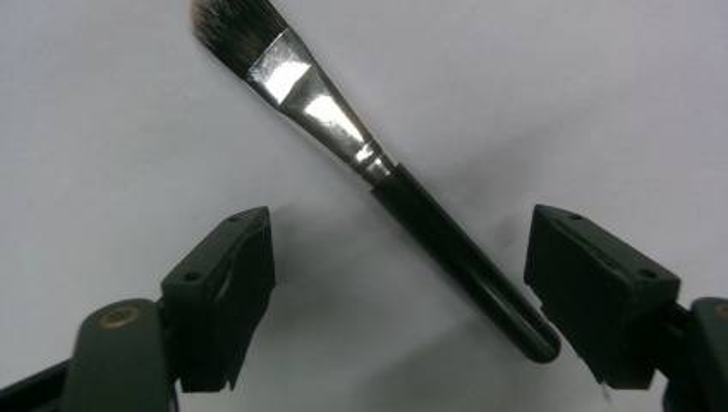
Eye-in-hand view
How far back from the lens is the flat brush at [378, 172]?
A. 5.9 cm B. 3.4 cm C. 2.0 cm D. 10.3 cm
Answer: D
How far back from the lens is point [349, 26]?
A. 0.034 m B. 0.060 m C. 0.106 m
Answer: C
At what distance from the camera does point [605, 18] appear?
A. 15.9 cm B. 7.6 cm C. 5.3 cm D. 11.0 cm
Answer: D
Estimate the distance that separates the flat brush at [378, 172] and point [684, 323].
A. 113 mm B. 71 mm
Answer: B
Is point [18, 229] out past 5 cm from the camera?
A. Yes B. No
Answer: A
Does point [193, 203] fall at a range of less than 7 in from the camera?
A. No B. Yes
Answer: B
